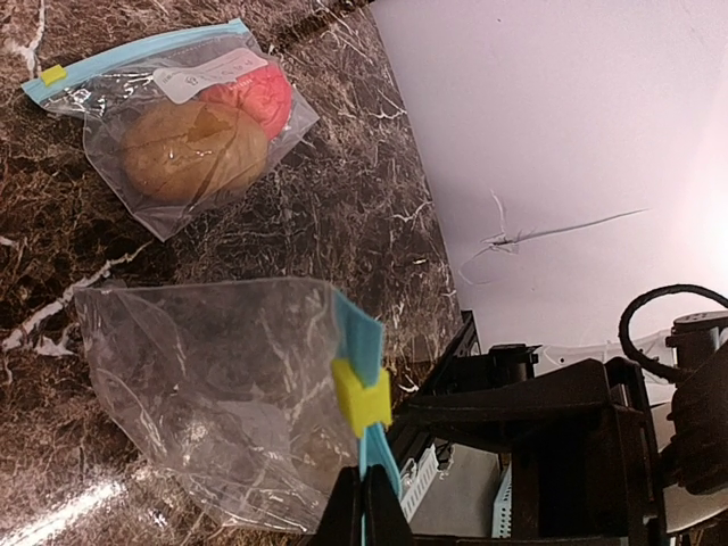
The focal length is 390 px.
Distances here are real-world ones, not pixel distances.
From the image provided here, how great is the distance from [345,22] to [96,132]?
500 millimetres

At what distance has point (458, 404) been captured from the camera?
12.4 centimetres

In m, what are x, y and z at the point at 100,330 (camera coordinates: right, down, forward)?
(-0.128, 0.029, 0.168)

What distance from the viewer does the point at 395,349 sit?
1.479 ft

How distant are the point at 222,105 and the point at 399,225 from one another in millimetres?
360

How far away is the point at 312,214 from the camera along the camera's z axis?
1.174 ft

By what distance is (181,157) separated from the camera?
180 millimetres

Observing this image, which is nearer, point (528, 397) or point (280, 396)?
point (528, 397)

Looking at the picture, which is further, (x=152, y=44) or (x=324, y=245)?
(x=324, y=245)

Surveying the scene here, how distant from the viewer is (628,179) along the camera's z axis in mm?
579

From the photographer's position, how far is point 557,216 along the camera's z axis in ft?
2.165

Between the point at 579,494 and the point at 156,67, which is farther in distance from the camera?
the point at 156,67

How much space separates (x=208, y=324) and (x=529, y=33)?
75.3 cm

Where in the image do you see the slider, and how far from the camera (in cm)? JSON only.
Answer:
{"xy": [362, 396], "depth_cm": 8.8}

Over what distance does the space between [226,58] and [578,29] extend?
68.5cm

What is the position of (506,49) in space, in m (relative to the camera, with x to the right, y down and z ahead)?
(0.295, -0.433, 0.629)

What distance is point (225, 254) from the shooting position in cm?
25.9

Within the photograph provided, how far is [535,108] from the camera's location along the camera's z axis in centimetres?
63.4
